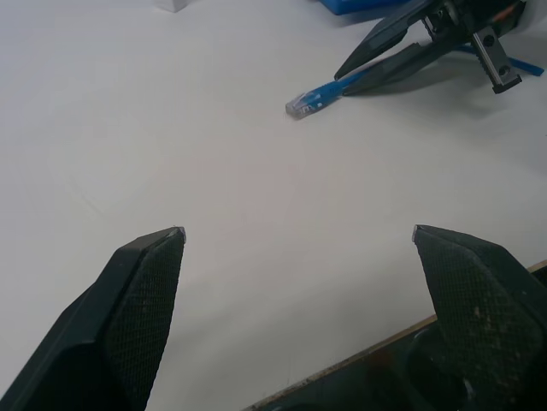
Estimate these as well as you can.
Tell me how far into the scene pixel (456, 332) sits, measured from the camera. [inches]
3.1 in.

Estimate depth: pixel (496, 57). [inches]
7.7 in.

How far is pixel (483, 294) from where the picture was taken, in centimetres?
6.8 cm.

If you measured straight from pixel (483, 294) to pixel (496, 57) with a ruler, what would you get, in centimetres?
18.6 cm.

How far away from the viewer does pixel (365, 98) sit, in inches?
9.3 in.

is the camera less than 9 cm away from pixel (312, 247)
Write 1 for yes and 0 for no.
0

